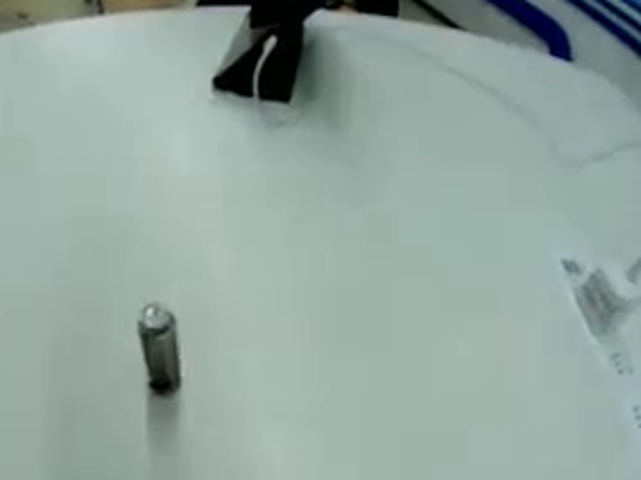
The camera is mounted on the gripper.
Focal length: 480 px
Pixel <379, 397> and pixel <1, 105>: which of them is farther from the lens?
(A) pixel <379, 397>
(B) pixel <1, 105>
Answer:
B
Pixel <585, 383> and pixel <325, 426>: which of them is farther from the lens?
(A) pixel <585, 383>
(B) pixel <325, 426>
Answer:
A
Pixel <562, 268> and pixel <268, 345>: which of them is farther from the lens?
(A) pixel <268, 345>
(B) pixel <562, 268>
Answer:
B
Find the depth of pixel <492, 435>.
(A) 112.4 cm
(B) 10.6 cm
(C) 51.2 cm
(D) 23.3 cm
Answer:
D
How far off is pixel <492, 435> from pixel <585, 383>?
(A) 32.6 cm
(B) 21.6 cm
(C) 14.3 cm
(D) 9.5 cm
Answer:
D
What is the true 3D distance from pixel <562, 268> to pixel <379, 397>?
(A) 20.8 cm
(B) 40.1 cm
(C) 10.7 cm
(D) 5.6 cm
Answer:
A
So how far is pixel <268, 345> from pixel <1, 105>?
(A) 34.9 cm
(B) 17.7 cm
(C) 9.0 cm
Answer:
A
